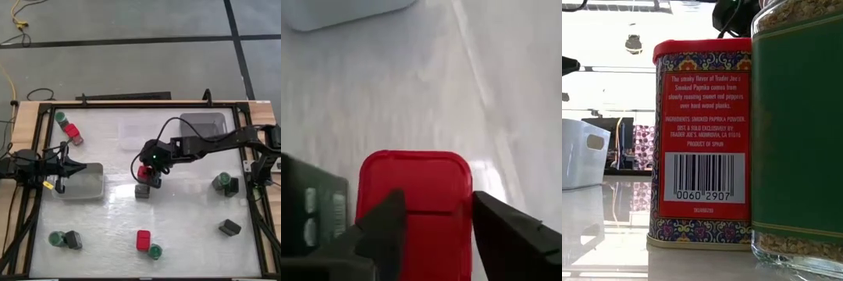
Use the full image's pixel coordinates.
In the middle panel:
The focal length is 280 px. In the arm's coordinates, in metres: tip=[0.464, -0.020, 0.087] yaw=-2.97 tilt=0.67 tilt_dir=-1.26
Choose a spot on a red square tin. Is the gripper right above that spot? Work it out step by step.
Red square tin: pixel (414, 211)
Going straight down, the gripper lands at: (440, 201)
Offset right in the image ≈ -0.011 m
Offset up in the image ≈ -0.004 m
Image right, in the arm's axes = (cos(yaw), sin(yaw)) = (cos(-2.97), sin(-2.97)) = (-0.985, -0.171)
Image up, in the arm's axes = (-sin(yaw), cos(yaw)) = (0.171, -0.985)
Move = offset right × image right + offset up × image up = -0.011 × (-0.985, -0.171) + (-0.004) × (0.171, -0.985) = (0.010, 0.006) m
Goal = tip + move = (0.464, -0.020) + (0.010, 0.006) = (0.474, -0.014) m
Distance to move = √(0.010² + 0.006²) = 0.012 m
Lined up (within 0.02 m)? 0.012 < 0.02, so yes
